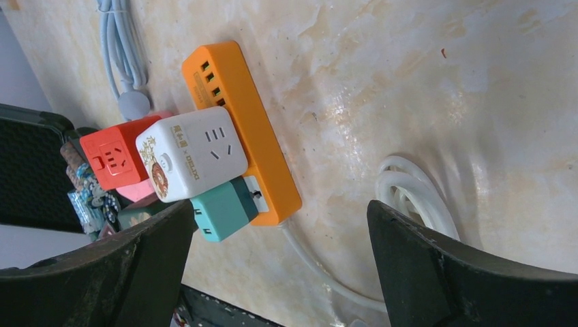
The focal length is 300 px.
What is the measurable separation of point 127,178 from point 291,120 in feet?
0.585

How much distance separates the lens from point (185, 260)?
5.26 inches

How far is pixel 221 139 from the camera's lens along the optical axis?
0.220 metres

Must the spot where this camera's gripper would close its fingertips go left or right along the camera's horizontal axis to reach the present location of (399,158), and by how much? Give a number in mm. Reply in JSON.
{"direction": "right", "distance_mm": 74}

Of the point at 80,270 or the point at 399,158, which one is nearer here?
the point at 80,270

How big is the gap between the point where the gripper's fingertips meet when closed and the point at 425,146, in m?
0.096

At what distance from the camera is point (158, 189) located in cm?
22.7

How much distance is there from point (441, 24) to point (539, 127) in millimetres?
69

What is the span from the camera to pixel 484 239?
0.175 meters

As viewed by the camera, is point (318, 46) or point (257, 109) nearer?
point (318, 46)

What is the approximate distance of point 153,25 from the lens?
1.035 feet

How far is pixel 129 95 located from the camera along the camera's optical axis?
36.1 cm

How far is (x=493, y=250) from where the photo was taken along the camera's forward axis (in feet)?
0.569

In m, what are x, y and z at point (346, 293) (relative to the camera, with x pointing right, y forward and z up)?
(0.052, 0.268, -0.117)

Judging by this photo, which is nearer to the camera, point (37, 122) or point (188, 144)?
point (188, 144)

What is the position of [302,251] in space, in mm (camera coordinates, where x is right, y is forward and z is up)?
(12, 279, -82)

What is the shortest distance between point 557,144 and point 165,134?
0.709 feet

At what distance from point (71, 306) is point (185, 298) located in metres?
0.595

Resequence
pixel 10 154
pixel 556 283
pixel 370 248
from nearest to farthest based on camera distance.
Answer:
pixel 556 283 → pixel 370 248 → pixel 10 154

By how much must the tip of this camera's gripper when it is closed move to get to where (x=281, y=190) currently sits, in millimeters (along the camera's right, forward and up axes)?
(-3, 102, -1)

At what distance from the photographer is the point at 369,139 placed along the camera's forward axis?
20.0cm

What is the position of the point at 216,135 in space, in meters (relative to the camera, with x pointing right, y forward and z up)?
(-0.054, 0.218, 0.022)

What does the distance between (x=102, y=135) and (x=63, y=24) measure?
341 millimetres

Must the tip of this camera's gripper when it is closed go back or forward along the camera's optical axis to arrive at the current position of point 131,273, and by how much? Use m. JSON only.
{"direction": "back", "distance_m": 0.062}

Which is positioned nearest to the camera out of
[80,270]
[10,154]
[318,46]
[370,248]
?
[80,270]

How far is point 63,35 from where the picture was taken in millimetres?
497

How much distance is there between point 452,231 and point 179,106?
30.1 cm
